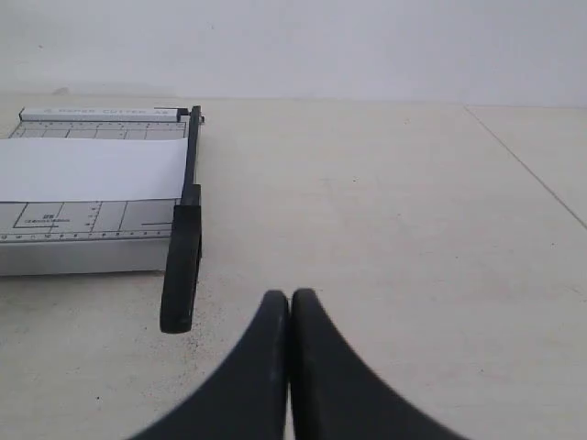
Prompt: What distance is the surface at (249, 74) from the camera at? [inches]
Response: 24 inches.

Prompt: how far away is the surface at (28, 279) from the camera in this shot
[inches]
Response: 13 inches, roughly.

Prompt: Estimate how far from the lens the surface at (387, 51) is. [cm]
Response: Maybe 61 centimeters.

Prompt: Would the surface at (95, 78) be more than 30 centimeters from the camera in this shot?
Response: yes

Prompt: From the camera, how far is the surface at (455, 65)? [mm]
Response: Looks like 635 millimeters.

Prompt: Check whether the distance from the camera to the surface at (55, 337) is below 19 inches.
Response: yes

